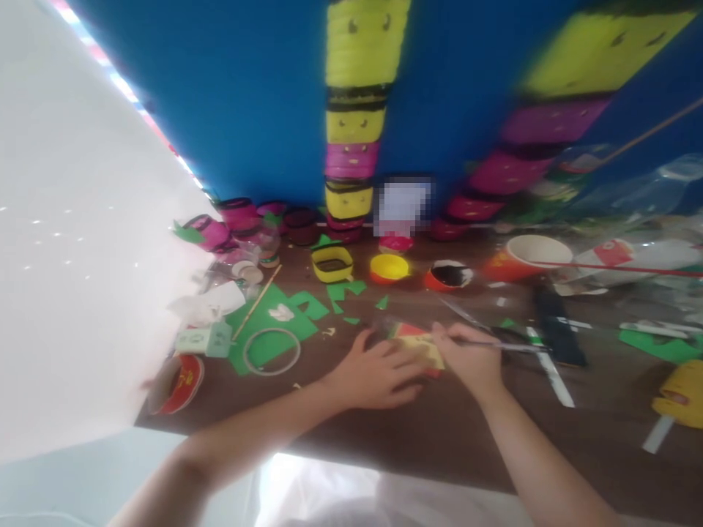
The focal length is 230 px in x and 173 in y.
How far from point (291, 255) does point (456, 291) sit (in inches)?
12.12

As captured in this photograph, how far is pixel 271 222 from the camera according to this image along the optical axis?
41.3cm

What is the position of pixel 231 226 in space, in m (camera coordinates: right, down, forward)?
(-0.203, -0.084, 0.363)

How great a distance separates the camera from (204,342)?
0.978ft

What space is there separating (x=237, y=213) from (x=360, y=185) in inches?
8.02

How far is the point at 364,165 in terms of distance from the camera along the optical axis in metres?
0.297

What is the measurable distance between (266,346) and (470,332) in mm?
284

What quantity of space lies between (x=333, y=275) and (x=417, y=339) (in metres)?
0.178

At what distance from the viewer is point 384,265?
429 mm

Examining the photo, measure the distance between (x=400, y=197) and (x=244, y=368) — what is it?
1.468ft

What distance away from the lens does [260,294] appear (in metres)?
0.404

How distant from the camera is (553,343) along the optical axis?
0.391m

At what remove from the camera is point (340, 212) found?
13.96 inches

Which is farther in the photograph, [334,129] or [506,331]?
[506,331]

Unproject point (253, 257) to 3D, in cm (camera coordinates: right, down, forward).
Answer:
(-16.2, -1.2, 36.1)

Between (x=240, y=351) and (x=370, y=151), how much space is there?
414 millimetres

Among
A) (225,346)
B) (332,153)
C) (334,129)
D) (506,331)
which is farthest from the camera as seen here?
(506,331)

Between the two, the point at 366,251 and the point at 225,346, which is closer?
the point at 225,346

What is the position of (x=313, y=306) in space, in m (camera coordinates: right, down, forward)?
(-0.067, 0.100, 0.399)

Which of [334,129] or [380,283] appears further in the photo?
[380,283]

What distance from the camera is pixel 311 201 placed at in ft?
1.369

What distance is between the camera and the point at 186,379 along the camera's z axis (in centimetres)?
28.3

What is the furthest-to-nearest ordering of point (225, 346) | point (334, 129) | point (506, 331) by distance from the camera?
point (506, 331) → point (225, 346) → point (334, 129)
